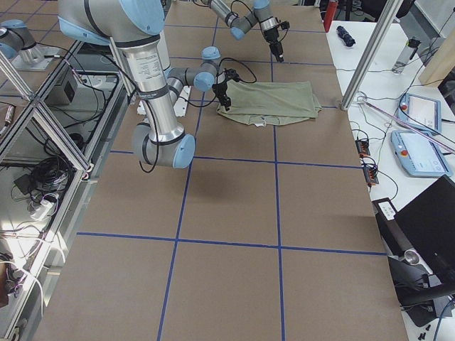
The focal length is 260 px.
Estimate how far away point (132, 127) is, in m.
1.356
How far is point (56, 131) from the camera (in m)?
1.743
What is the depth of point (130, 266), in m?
0.961
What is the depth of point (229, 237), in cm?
102.8
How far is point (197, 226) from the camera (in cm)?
105.4
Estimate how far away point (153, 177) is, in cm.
118.5
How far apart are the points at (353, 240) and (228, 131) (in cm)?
75.1
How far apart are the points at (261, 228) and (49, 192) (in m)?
1.673
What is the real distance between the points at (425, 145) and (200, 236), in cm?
128.5
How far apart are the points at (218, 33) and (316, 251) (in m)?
1.613
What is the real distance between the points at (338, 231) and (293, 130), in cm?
54.7
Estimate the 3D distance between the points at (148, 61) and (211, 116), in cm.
73.7
